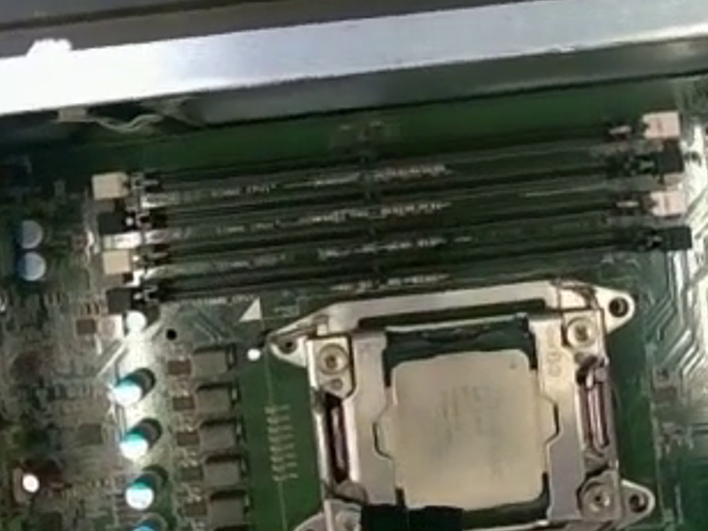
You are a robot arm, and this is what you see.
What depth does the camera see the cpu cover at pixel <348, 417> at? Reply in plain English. The cpu cover at pixel <348, 417> appears at a camera distance of 25.5 centimetres.
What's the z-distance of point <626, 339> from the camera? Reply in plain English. The depth of point <626, 339> is 25.9 centimetres.
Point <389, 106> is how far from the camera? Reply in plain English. Point <389, 106> sits 25.4 centimetres from the camera.
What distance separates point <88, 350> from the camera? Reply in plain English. The camera is separated from point <88, 350> by 25.9 centimetres.
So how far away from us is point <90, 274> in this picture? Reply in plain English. Point <90, 274> appears at a camera distance of 25.8 centimetres.
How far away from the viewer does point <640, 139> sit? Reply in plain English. In this image, the depth of point <640, 139> is roughly 24.6 centimetres.
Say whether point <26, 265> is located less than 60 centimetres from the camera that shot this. yes
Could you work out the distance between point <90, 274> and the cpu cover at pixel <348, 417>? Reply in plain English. The cpu cover at pixel <348, 417> lies at a distance from point <90, 274> of about 8.2 centimetres.
